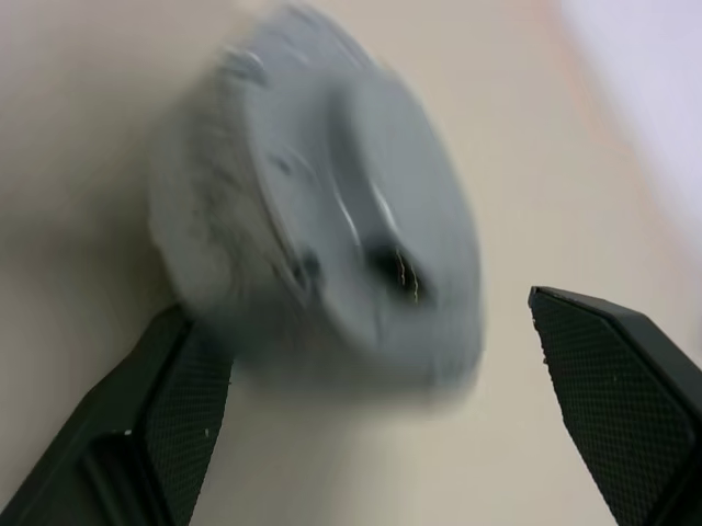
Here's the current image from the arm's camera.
(1) Give me the depth of point (191, 279). Report lengths in centimeters.
Solution: 7.2 cm
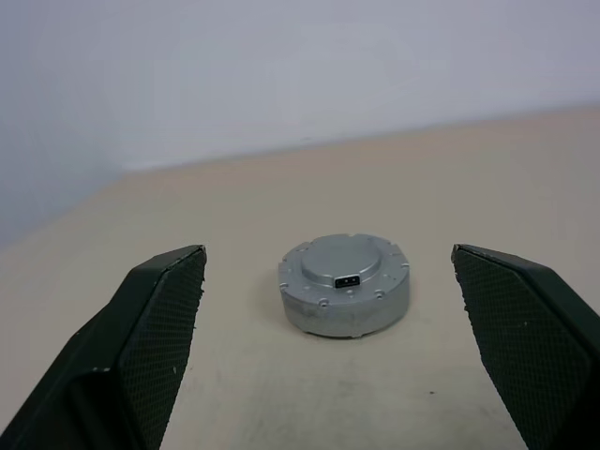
(2) Give me the depth of the closed lid located at (345, 261). Report lengths in centimeters.
Solution: 24.0 cm
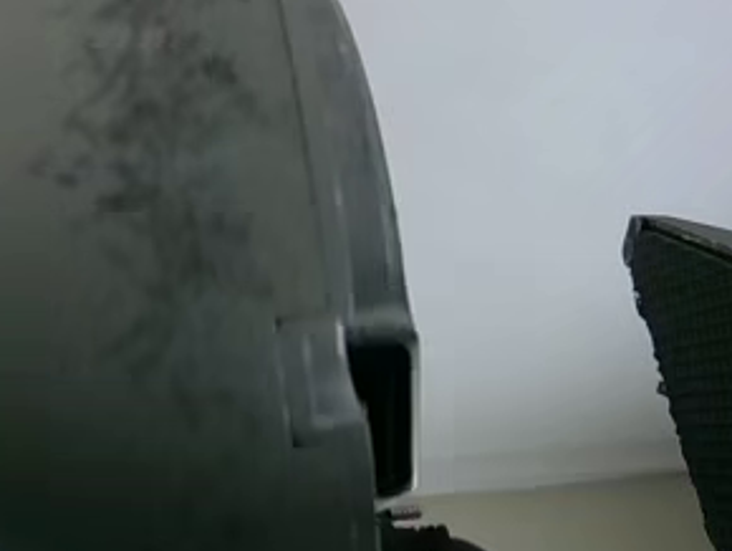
(3) Give me the depth of point (639, 84). Report lengths in centimeters.
Solution: 86.9 cm
